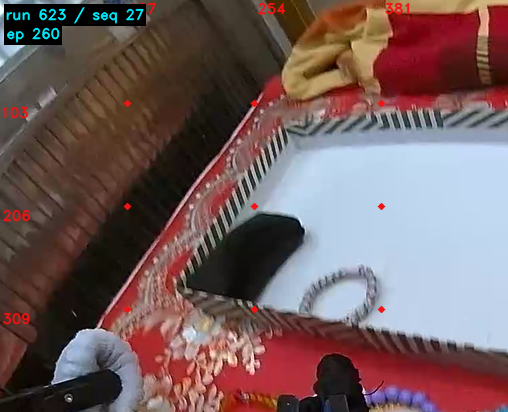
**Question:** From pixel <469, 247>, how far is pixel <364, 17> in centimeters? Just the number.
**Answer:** 38.0

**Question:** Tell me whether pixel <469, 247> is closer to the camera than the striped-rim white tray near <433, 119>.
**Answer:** yes

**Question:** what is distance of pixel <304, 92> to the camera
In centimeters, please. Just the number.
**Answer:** 58.2

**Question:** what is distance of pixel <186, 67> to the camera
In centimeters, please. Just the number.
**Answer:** 70.5

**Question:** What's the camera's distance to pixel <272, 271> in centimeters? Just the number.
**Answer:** 35.4

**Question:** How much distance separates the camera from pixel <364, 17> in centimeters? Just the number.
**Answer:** 52.0

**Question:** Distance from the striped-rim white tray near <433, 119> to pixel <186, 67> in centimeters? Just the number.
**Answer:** 47.2

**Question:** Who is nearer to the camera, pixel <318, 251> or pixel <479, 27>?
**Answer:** pixel <318, 251>

